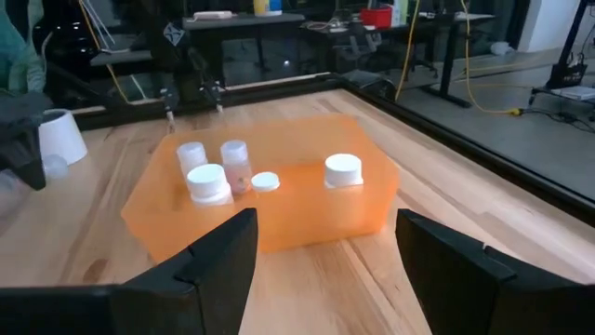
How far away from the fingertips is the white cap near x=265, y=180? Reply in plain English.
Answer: Distance from the fingertips to the white cap near x=265, y=180: 0.185 m.
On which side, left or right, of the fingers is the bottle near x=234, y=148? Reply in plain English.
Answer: To center on the bottle near x=234, y=148, the arm must translate left.
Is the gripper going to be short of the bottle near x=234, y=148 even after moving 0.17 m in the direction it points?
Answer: Yes.
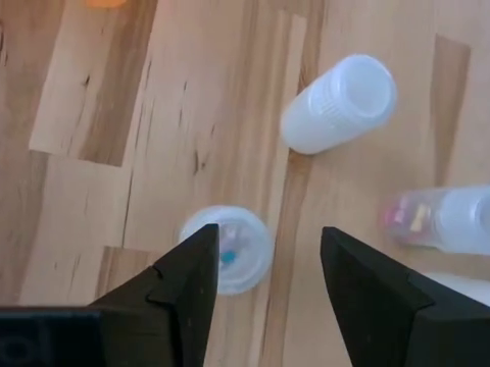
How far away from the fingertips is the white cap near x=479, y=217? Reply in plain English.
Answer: Distance from the fingertips to the white cap near x=479, y=217: 0.105 m.
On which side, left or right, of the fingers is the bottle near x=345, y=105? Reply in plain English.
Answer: To center on the bottle near x=345, y=105, the arm must translate right.
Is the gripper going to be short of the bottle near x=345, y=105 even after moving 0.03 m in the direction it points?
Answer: Yes.
